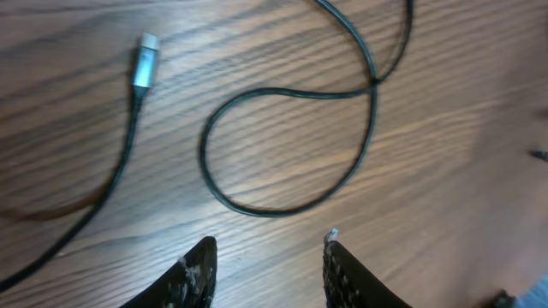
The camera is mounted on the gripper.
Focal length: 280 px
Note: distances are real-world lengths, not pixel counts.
Query: Kindly provide the distance between the spot at (x=408, y=132) and the spot at (x=186, y=170). A rough figure will do.
Result: 0.21 m.
Query: What distance is there between the spot at (x=45, y=60) and the spot at (x=318, y=173)? A rough figure will do.
Result: 0.19 m.
Query: is the spot at (x=63, y=124) further away than 0.07 m from cam
(Y/N)
Result: Y.
Query: Give the 3D distance separating the spot at (x=335, y=101) and the spot at (x=63, y=124). A rough figure will do.
Result: 0.18 m.
